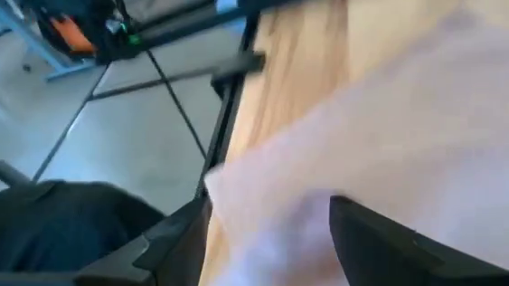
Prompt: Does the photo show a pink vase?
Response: No.

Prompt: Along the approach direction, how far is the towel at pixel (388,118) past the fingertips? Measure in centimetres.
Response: ~9.2 centimetres.

